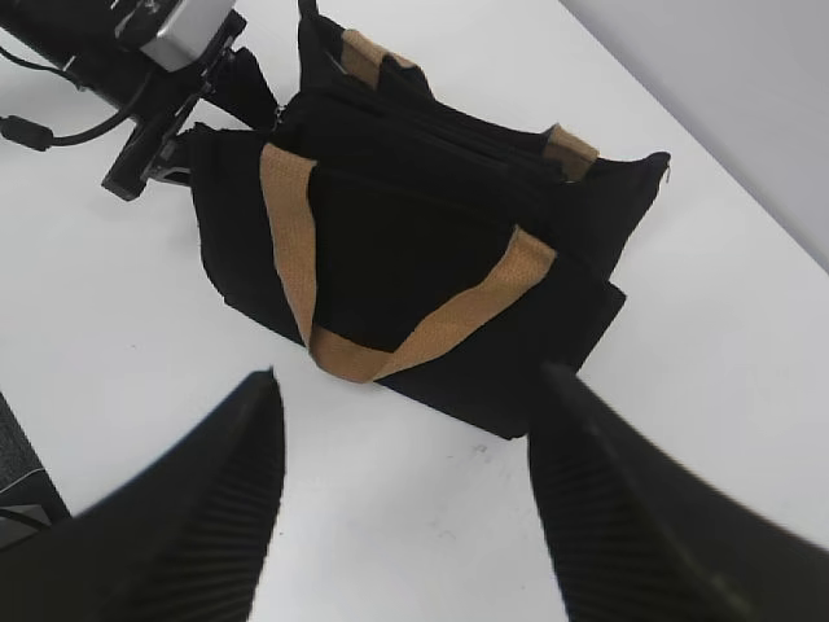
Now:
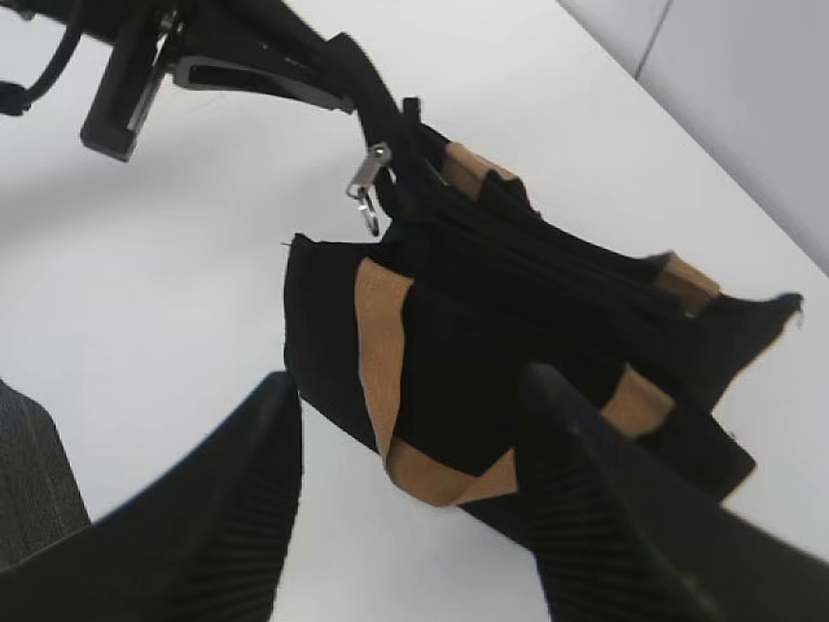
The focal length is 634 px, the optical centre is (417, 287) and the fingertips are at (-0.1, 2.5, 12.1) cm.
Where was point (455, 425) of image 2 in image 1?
[369, 306]
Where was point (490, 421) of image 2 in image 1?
[400, 298]
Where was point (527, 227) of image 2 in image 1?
[425, 109]
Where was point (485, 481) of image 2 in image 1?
[399, 357]
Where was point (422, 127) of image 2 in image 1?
[320, 18]
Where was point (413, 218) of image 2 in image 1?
[310, 99]
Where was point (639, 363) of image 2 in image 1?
[527, 223]
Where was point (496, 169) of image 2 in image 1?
[393, 55]
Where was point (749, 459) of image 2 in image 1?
[620, 294]
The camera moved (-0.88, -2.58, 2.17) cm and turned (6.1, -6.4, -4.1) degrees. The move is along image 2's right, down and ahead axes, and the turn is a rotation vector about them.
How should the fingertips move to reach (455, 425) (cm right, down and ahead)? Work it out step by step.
Same point in image 1: (369, 306)
Lens distortion: small
Without the rotation = (369, 306) rotated by (-6.1, 6.4, 4.1) degrees = (436, 373)
Disparity in y = 373 - 425 = -52 px
Pixels from centre = 373 - 287 = 86 px
Depth = (focal length * move down - pixels from centre * move ahead) / disparity = (634 * (-2.58) - 86 * 2.17) / (-52) = (-1635.72 - 186.62) / (-52) = -1822.34 / (-52) = 35.0 cm
Right of the camera = (x - centre x) * depth / focal length = (455 - 417) * 35.0 / 634 = 2.1 cm
Down from the camera = (y - centre y) * depth / focal length = (425 - 287) * 35.0 / 634 = 7.6 cm
Offset = (right, down, depth) - fingertips = (2.1, 7.6, 35.0) - (-0.1, 2.5, 12.1) = (2.2, 5.1, 22.9) cm
Between the fingers? no
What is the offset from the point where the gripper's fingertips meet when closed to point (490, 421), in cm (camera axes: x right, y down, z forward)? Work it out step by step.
Same point in image 1: (400, 298)
Lens distortion: small
Without the rotation = (400, 298) rotated by (-6.1, 6.4, 4.1) degrees = (468, 367)
Disparity in y = 367 - 421 = -54 px
Pixels from centre = 367 - 287 = 80 px
Depth = (focal length * move down - pixels from centre * move ahead) / disparity = (634 * (-2.58) - 80 * 2.17) / (-54) = (-1635.72 - 173.6) / (-54) = -1809.32 / (-54) = 33.5 cm
Right of the camera = (x - centre x) * depth / focal length = (490 - 417) * 33.5 / 634 = 3.9 cm
Down from the camera = (y - centre y) * depth / focal length = (421 - 287) * 33.5 / 634 = 7.1 cm
Offset = (right, down, depth) - fingertips = (3.9, 7.1, 33.5) - (-0.1, 2.5, 12.1) = (4.0, 4.6, 21.4) cm
Between the fingers? no
